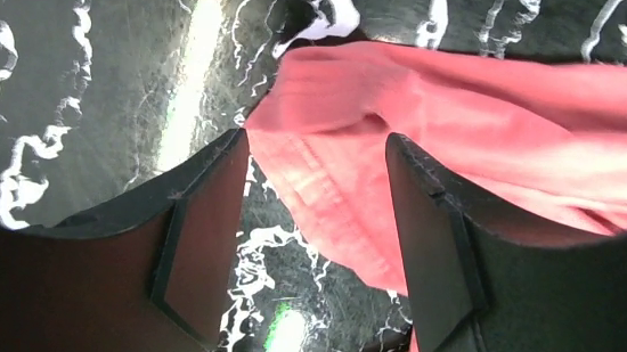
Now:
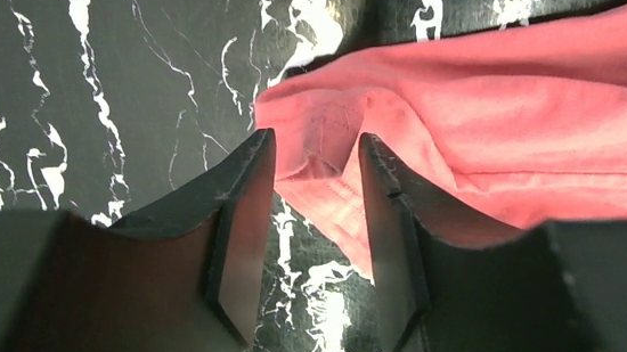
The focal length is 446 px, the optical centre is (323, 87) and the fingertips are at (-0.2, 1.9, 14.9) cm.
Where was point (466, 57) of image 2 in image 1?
[455, 71]
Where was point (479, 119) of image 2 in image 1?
[458, 124]
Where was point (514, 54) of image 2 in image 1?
[492, 79]
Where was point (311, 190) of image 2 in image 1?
[285, 155]
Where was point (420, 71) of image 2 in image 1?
[417, 72]
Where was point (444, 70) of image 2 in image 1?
[434, 77]
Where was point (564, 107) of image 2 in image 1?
[523, 132]
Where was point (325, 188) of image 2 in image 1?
[297, 156]
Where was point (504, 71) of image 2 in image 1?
[479, 90]
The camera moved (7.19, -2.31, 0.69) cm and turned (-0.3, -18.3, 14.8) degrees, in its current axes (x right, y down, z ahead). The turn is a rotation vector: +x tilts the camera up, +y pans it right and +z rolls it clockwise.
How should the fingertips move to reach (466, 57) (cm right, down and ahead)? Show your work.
In image 1: (455, 71)
Lens distortion: small
With the camera's turn undone = (455, 71) rotated by (0.3, 18.3, -14.8) degrees = (620, 7)
Disparity in x = 620 - 466 = 154 px
Pixels from centre = 620 - 323 = 297 px
Depth = (focal length * move right - pixels from centre * move ahead) / disparity = (446 * 7.19 - 297 * 0.69) / 154 = (3206.74 - 204.93) / 154 = 3001.81 / 154 = 19.5 cm
Right of the camera = (x - centre x) * depth / focal length = (466 - 323) * 19.5 / 446 = 6.3 cm
Down from the camera = (y - centre y) * depth / focal length = (57 - 87) * 19.5 / 446 = -1.3 cm
Offset = (right, down, depth) - fingertips = (6.3, -1.3, 19.5) - (-0.2, 1.9, 14.9) = (6.5, -3.2, 4.6) cm
Would closing now pinch that exact spot? no
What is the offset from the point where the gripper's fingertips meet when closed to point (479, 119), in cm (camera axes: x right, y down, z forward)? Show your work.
In image 1: (458, 124)
Lens distortion: small
With the camera's turn undone = (458, 124) rotated by (0.3, 18.3, -14.8) degrees = (641, 65)
Disparity in x = 641 - 479 = 162 px
Pixels from centre = 641 - 323 = 318 px
Depth = (focal length * move right - pixels from centre * move ahead) / disparity = (446 * 7.19 - 318 * 0.69) / 162 = (3206.74 - 219.42) / 162 = 2987.32 / 162 = 18.4 cm
Right of the camera = (x - centre x) * depth / focal length = (479 - 323) * 18.4 / 446 = 6.4 cm
Down from the camera = (y - centre y) * depth / focal length = (119 - 87) * 18.4 / 446 = 1.3 cm
Offset = (right, down, depth) - fingertips = (6.4, 1.3, 18.4) - (-0.2, 1.9, 14.9) = (6.6, -0.6, 3.5) cm
Would closing now pinch that exact spot? no
